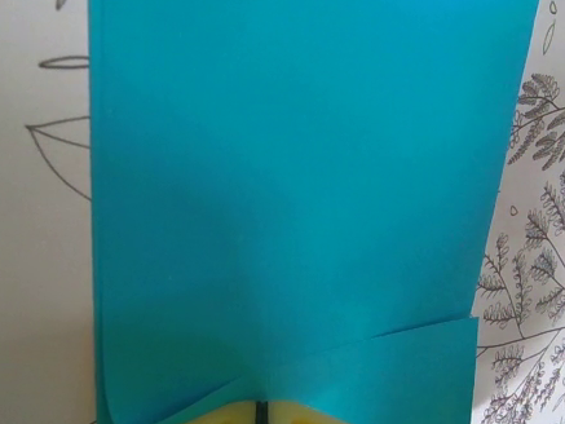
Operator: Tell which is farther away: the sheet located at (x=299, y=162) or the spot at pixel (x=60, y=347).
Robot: the sheet located at (x=299, y=162)
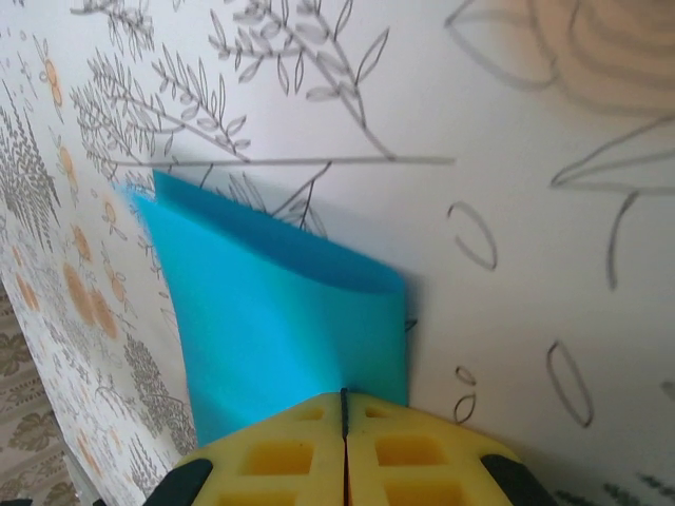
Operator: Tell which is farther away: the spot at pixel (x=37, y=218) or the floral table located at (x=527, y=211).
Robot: the spot at pixel (x=37, y=218)
